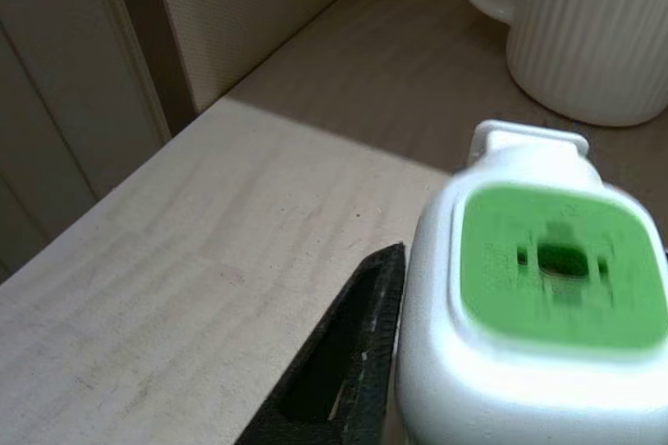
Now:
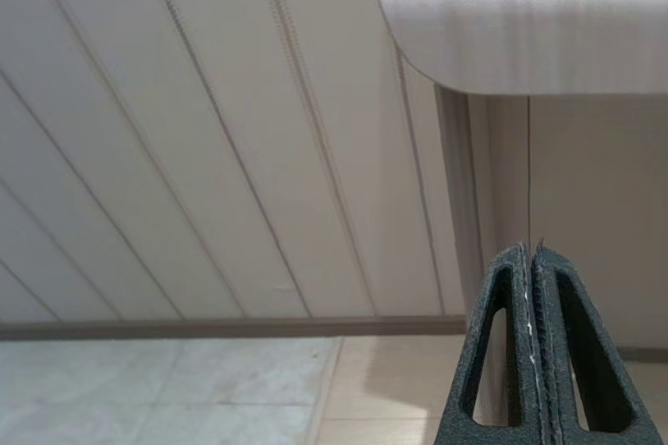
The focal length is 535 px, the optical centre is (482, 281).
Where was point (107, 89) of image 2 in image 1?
out of view
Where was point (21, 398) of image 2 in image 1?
out of view
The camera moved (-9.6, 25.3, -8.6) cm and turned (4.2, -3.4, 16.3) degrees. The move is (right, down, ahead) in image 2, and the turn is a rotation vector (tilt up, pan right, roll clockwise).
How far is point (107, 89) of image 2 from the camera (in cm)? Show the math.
Same point in image 1: out of view, so can't triangulate
Depth by eye ≈ 66.7 cm
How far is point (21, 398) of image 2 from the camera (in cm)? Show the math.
Same point in image 1: out of view, so can't triangulate
Depth by eye ≈ 94.0 cm
